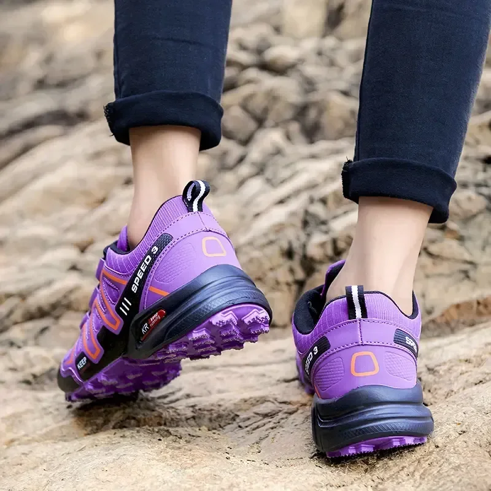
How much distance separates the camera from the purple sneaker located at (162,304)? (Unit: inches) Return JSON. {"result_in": 23}
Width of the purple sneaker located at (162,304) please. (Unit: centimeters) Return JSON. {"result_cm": 11}
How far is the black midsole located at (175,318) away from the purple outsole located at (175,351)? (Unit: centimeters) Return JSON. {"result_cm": 3}
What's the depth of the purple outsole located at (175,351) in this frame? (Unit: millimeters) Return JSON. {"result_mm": 585}
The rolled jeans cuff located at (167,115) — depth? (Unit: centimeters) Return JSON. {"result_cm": 61}
